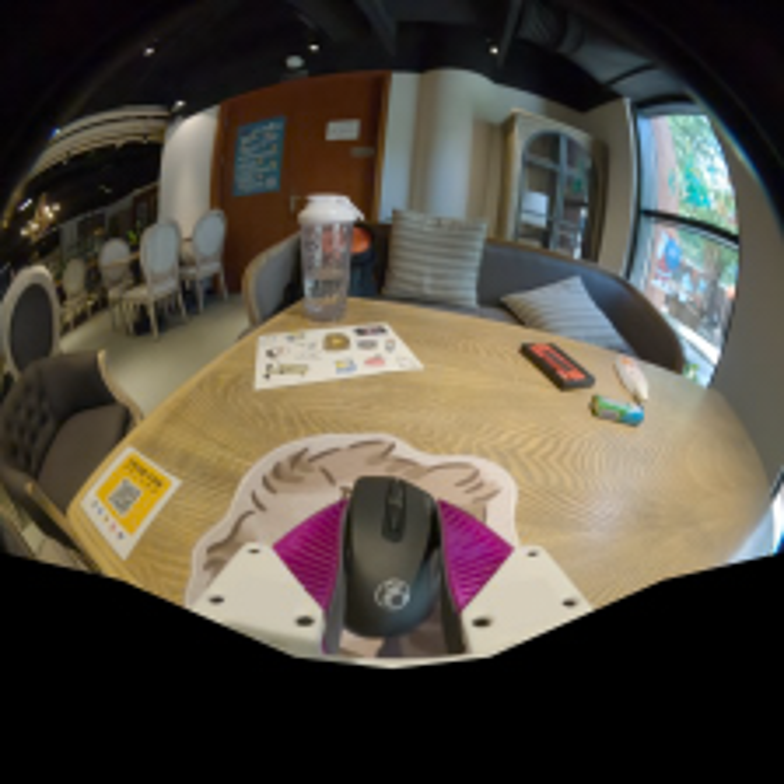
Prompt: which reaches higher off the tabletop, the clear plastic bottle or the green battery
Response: The one that's taller is the clear plastic bottle.

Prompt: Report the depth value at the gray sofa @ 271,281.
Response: The camera sees the gray sofa @ 271,281 at a depth of 44.2 inches.

